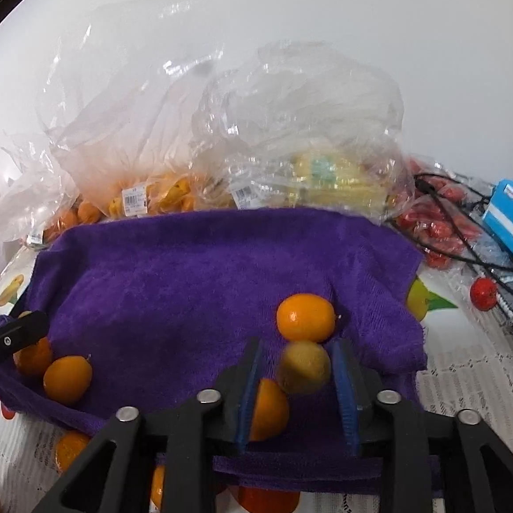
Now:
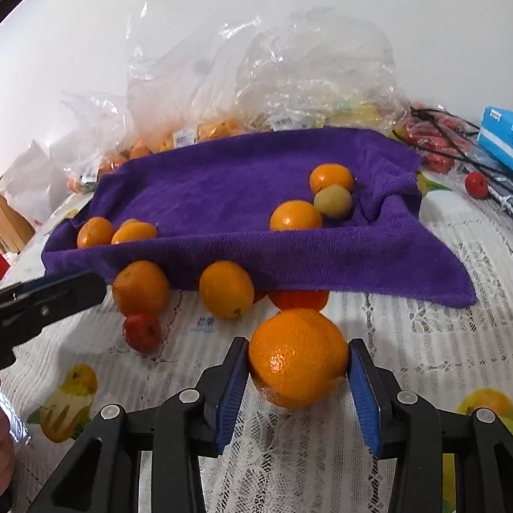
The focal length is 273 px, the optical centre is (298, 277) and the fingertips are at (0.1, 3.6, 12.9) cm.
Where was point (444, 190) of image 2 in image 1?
[447, 308]
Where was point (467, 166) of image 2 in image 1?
[475, 266]
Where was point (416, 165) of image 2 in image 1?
[414, 269]
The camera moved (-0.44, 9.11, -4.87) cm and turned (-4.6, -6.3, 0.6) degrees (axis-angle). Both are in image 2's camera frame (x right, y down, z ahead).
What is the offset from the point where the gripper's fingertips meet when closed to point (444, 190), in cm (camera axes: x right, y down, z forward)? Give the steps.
Match in image 1: (447, 308)
Lens distortion: too large to triangulate
Depth ≈ 22.5 cm
Right of the camera ≈ 14.0 cm
Down from the camera ≈ -8.3 cm
Offset = (right, down, depth) − fingertips = (14.0, -8.3, 22.5) − (0.1, 3.6, 12.9) = (13.9, -11.9, 9.6) cm
Between the fingers? no
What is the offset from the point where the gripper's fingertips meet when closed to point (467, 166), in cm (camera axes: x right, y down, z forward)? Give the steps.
Match in image 1: (475, 266)
Lens distortion: too large to triangulate
Depth ≈ 23.9 cm
Right of the camera ≈ 18.5 cm
Down from the camera ≈ -12.1 cm
Offset = (right, down, depth) − fingertips = (18.5, -12.1, 23.9) − (0.1, 3.6, 12.9) = (18.4, -15.7, 11.0) cm
Between the fingers? no
